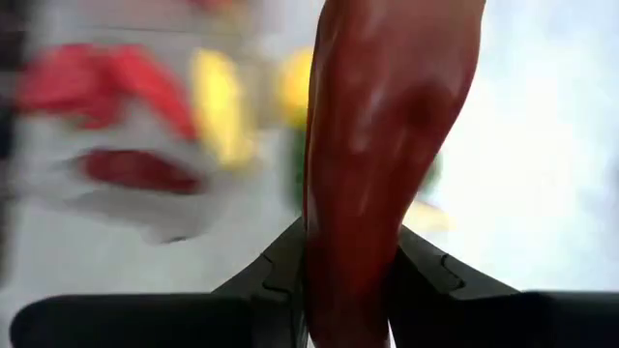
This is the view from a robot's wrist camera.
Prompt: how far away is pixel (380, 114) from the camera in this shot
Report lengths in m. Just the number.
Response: 0.063

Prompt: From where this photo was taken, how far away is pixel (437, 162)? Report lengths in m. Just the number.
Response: 0.277

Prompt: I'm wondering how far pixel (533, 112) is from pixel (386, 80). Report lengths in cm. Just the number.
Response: 26.8

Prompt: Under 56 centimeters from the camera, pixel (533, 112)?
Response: yep

